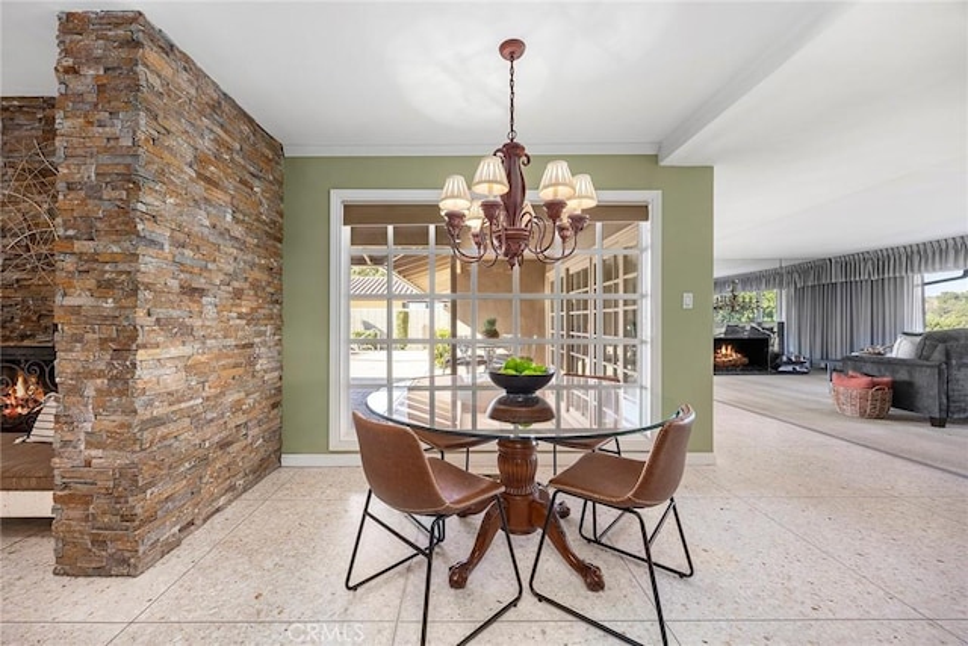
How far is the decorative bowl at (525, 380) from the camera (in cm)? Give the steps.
Edges: (488, 375), (553, 377)
Actual size ~ 30.6 cm
Size in pixels = sqrt((553 - 488)**2 + (377 - 375)**2) = 65 px
Focal length ~ 400 px
Distance from the camera = focal length * actual size / size in pixels = 400 * 30.6 / 65 = 188.3 cm
